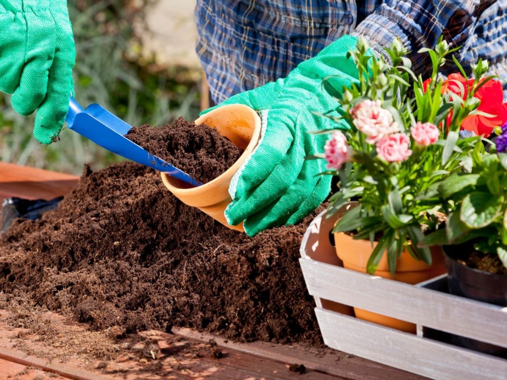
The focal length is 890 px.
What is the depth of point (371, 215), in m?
0.730
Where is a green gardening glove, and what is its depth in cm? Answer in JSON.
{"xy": [289, 142], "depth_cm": 88.1}
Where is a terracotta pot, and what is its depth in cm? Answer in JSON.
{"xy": [218, 187], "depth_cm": 85.9}
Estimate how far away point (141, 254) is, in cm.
92.4
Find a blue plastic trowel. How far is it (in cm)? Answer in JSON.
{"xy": [116, 137], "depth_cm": 88.1}
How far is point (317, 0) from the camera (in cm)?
106.3
